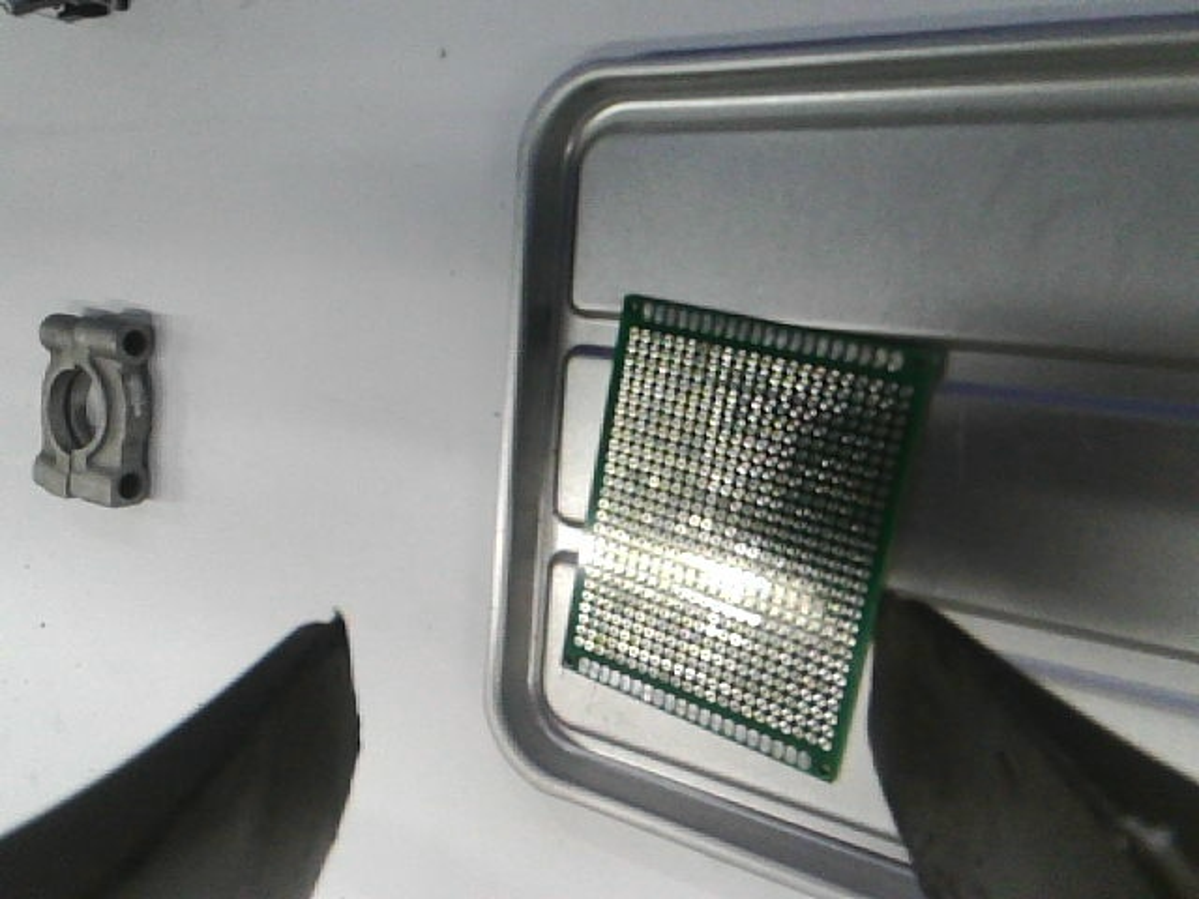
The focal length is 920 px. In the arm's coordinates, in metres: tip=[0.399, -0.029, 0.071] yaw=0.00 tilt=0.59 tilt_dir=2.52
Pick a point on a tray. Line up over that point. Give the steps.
Tray: at (984, 195)
Where the gripper would land: (775, 588)
Offset right in the picture ~ 0.036 m
Offset up in the picture ~ 0.067 m
Picture right, in the arm's axes = (cos(yaw), sin(yaw)) = (cos(0.00), sin(0.00)) = (1.000, 0.000)
Picture up, in the arm's axes = (-sin(yaw), cos(yaw)) = (0.000, 1.000)
Move = offset right * picture right + offset up * picture up = 0.036 * (1.000, 0.000) + 0.067 * (0.000, 1.000) = (0.036, 0.067) m
Target = tip + move = (0.399, -0.029) + (0.036, 0.067) = (0.435, 0.038) m
Distance to move = sqrt(0.036**2 + 0.067**2) = 0.076 m
Lined up before the move (within 0.02 m)? 0.076 >= 0.02, so no
